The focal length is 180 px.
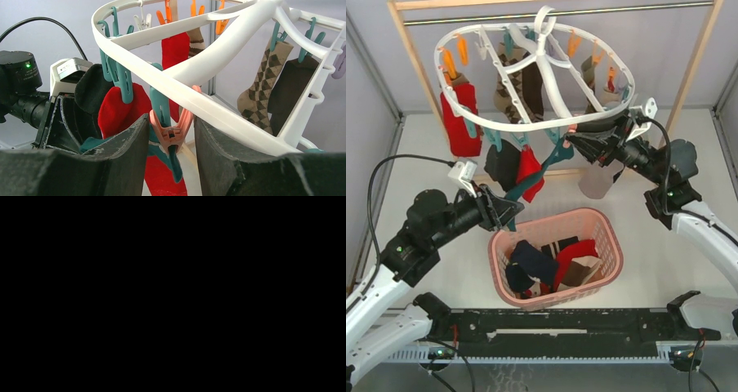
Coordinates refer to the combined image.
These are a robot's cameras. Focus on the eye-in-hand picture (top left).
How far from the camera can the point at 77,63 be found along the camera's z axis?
10.29 inches

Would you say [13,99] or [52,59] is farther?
[52,59]

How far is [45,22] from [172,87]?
671 mm

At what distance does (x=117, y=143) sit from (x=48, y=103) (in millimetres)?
232

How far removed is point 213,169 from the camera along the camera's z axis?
0.071m

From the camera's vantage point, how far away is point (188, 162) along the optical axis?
57.8 cm

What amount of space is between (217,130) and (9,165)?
3.58 inches

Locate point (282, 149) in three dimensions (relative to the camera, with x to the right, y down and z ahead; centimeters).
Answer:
(6.3, 3.0, 10.2)

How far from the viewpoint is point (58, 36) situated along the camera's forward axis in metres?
0.622

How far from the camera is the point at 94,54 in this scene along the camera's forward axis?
694 mm

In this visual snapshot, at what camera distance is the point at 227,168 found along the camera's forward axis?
0.177 feet

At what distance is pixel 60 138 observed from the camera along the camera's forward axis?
10.34 inches

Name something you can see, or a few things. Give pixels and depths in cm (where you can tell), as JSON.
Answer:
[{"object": "hanger", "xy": [228, 116]}, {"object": "pink clip", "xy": [171, 135], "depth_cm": 14.4}]

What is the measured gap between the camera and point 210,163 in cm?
7.7

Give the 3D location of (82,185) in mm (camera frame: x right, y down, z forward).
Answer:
(-21, 20, 41)

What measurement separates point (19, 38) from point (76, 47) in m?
0.162

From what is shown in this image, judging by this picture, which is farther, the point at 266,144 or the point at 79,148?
the point at 79,148
